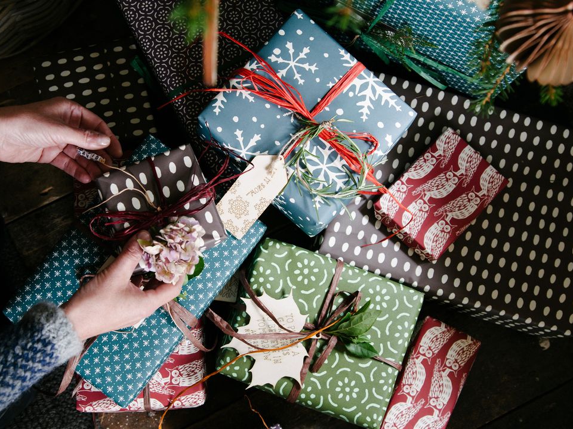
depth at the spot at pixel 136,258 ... 58.3 centimeters
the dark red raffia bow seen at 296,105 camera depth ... 63.9 centimeters
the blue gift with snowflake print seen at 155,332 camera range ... 67.5 centimeters
